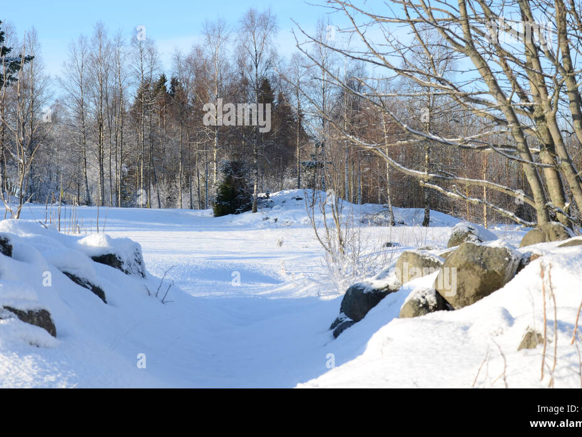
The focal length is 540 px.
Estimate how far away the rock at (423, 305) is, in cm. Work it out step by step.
Edge pixels: (398, 315), (447, 303)
True span ~ 34.8 cm
Span in pixels = sqrt((447 - 398)**2 + (315 - 303)**2) = 50 px
Depth = focal length * true span / span in pixels = 540 * 34.8 / 50 = 375.8 cm
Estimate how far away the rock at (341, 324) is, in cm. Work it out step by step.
Edge pixels: (332, 336), (353, 320)
True span ~ 23.6 cm
Span in pixels = sqrt((353 - 332)**2 + (336 - 320)**2) = 26 px
Depth = focal length * true span / span in pixels = 540 * 23.6 / 26 = 490.2 cm
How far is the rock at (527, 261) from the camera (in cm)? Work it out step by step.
Edge pixels: (515, 272), (540, 254)
True span ~ 20.7 cm
Span in pixels = sqrt((540 - 515)**2 + (272 - 254)**2) = 31 px
Depth = focal length * true span / span in pixels = 540 * 20.7 / 31 = 360.6 cm
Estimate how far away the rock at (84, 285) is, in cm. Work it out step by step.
Edge pixels: (62, 271), (107, 302)
True span ~ 47.6 cm
Span in pixels = sqrt((107 - 62)**2 + (302 - 271)**2) = 55 px
Depth = focal length * true span / span in pixels = 540 * 47.6 / 55 = 467.3 cm
